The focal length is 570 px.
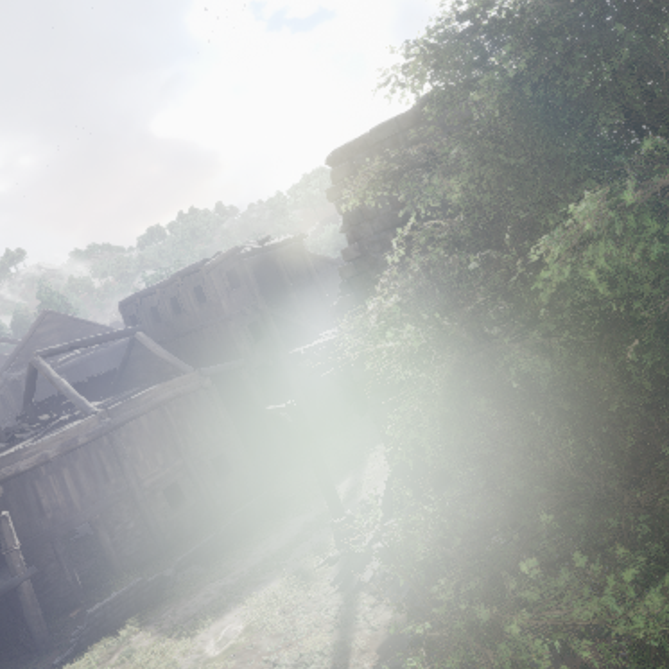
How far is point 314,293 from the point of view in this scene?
35.2 meters

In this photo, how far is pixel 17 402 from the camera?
3622 cm

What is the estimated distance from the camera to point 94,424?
21.9m

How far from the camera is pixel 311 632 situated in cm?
1409

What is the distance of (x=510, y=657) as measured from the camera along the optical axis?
13.5 feet

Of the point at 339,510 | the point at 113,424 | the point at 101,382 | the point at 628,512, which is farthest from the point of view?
the point at 101,382

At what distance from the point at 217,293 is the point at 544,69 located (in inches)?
917

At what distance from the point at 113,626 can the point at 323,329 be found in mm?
19983

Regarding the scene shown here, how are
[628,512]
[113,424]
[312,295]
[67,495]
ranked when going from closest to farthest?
[628,512] < [67,495] < [113,424] < [312,295]

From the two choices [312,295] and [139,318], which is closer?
[139,318]

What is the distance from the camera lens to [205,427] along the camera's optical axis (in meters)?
25.0

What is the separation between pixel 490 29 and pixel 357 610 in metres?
12.8

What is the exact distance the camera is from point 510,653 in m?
4.10

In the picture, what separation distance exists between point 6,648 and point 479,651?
63.4 feet

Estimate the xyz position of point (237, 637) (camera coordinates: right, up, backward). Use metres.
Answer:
(-2.39, -7.25, -14.76)

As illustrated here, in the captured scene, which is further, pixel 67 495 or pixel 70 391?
pixel 70 391

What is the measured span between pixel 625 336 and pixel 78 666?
53.6ft

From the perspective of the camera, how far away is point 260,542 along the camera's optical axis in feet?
65.8

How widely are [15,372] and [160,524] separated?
66.3 feet

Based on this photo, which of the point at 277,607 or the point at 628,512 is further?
the point at 277,607

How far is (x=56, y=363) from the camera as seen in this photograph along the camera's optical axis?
36.7m

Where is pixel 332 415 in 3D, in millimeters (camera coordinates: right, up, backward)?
(-164, -4421, -33475)

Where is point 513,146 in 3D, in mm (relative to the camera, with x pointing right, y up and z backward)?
(2090, 2225, -6593)
